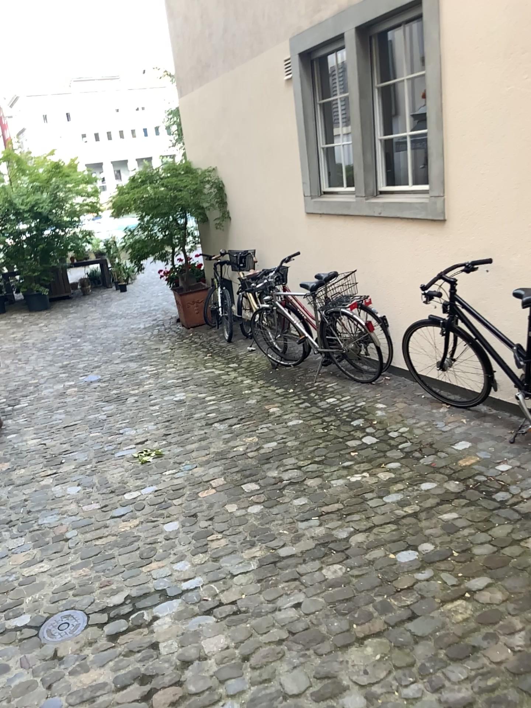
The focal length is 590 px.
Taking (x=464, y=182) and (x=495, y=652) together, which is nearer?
(x=495, y=652)

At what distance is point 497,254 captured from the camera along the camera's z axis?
3.64m

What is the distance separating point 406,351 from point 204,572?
9.04 ft

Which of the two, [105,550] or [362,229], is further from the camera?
[362,229]

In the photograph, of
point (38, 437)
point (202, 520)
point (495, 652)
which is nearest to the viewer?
point (495, 652)

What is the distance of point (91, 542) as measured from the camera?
3.02 metres

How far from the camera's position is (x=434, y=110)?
3.84 meters

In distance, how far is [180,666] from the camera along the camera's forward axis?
82.2 inches

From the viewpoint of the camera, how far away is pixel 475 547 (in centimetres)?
253

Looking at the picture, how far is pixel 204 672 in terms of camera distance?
2051 mm

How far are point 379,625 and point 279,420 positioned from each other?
7.73ft

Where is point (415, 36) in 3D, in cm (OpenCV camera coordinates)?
(104, -213, 404)

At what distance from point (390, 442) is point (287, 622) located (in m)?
1.76

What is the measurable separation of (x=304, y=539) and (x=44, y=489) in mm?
1868

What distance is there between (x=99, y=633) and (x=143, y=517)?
0.93 m

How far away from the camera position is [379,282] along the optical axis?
4.89 meters

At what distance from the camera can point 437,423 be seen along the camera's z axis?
13.0 ft

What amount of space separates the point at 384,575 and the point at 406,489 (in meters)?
0.78

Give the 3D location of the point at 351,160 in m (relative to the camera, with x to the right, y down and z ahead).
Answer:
(0.73, -1.57, 4.95)

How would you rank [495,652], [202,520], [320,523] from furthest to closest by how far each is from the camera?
[202,520] > [320,523] > [495,652]

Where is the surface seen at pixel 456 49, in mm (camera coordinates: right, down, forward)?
(1167, -1801, 3572)

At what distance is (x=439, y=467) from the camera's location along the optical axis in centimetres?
333
